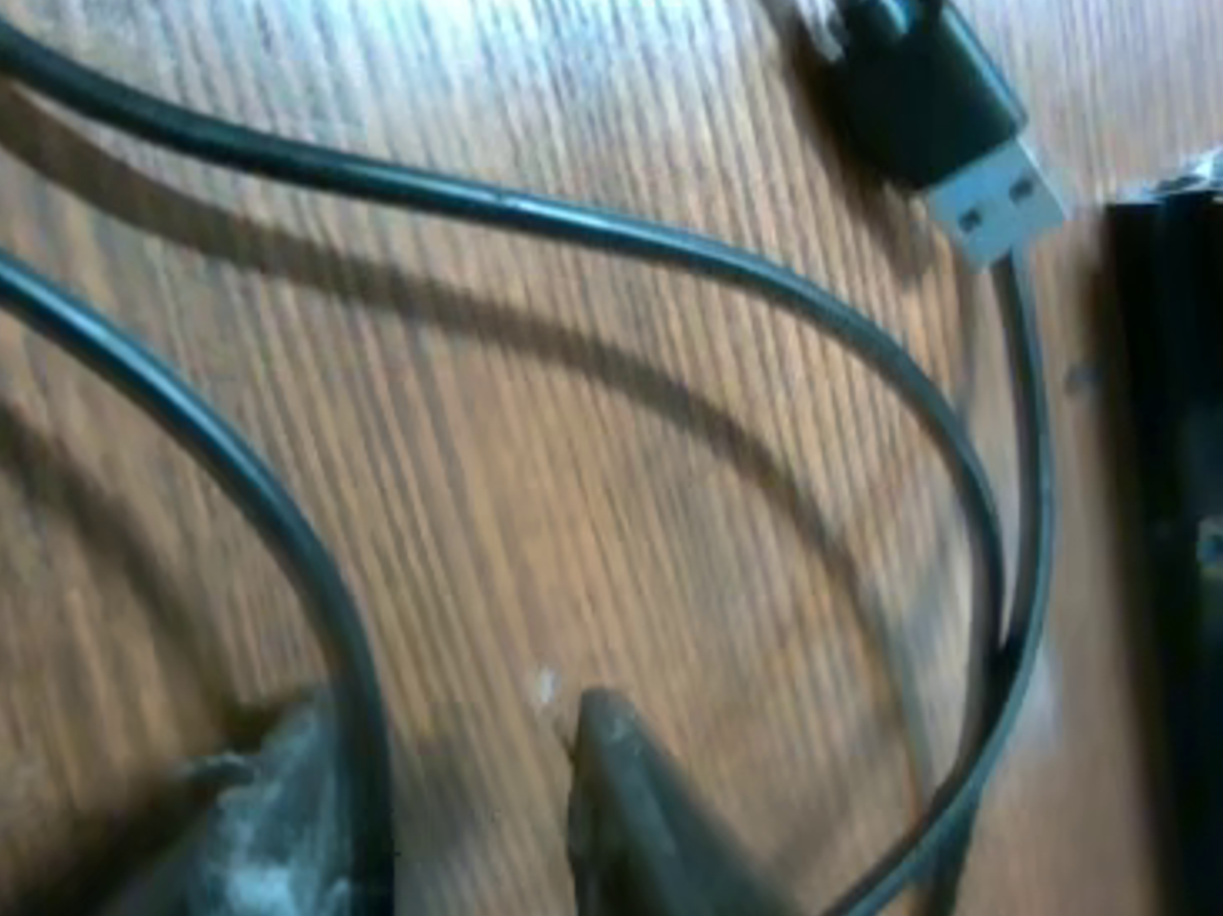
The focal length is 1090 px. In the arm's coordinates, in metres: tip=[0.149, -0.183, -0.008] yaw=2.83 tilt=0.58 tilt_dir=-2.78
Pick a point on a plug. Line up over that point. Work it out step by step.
Plug: at (930, 118)
Going straight down, the gripper lands at: (431, 708)
Error right in the image ≈ 0.057 m
Error up in the image ≈ 0.056 m
Image right, in the arm's axes = (cos(yaw), sin(yaw)) = (cos(2.83), sin(2.83)) = (-0.952, 0.307)
Image up, in the arm's axes = (-sin(yaw), cos(yaw)) = (-0.307, -0.952)
Move = error right × image right + error up × image up = 0.057 × (-0.952, 0.307) + 0.056 × (-0.307, -0.952) = (-0.071, -0.036) m
New position = tip + move = (0.149, -0.183) + (-0.071, -0.036) = (0.078, -0.219) m
Length of the move = √((-0.071)² + (-0.036)²) = 0.080 m
Lined up before moving (within 0.02 m)? 0.080 ≥ 0.02, so no
